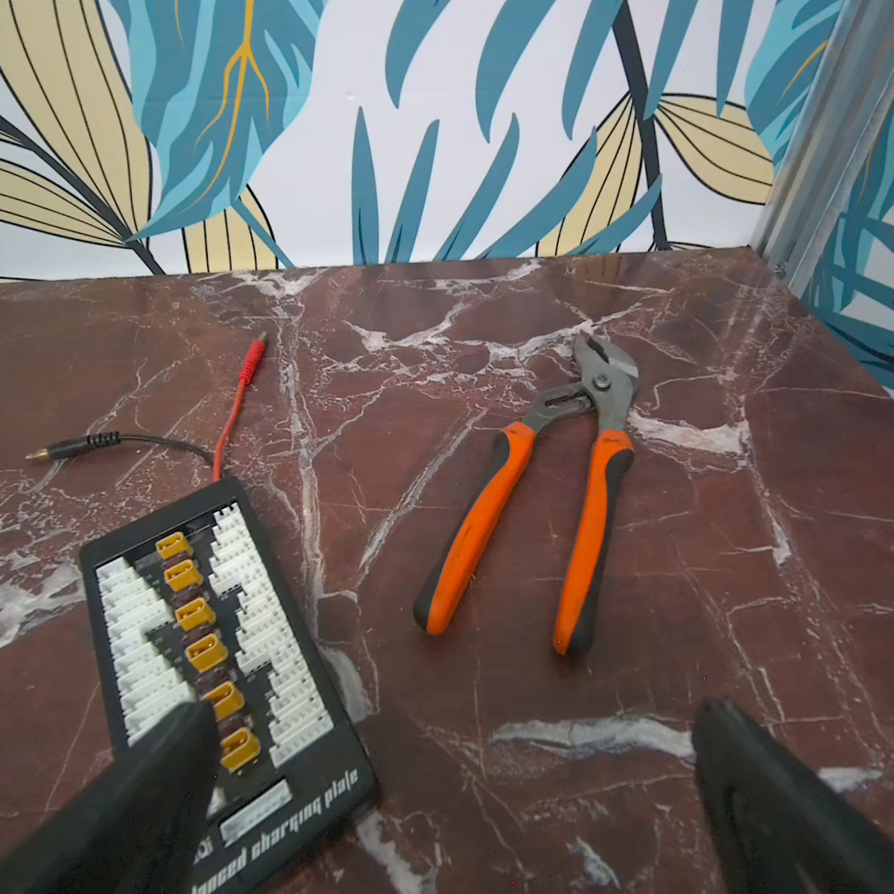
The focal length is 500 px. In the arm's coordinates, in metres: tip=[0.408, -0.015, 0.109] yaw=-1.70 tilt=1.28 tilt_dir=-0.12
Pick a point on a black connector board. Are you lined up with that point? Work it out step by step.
Black connector board: at (273, 805)
Where the gripper would land if it went straight down: (456, 844)
Error right in the image ≈ -0.055 m
Error up in the image ≈ 0.005 m
Image right, in the arm's axes = (cos(yaw), sin(yaw)) = (cos(-1.70), sin(-1.70)) = (-0.129, -0.992)
Image up, in the arm's axes = (-sin(yaw), cos(yaw)) = (0.992, -0.129)
Move = error right × image right + error up × image up = -0.055 × (-0.129, -0.992) + 0.005 × (0.992, -0.129) = (0.012, 0.054) m
Target = tip + move = (0.408, -0.015) + (0.012, 0.054) = (0.420, 0.039) m
Distance to move = √(0.012² + 0.054²) = 0.055 m
Lined up (within 0.02 m)? 0.055 ≥ 0.02, so no
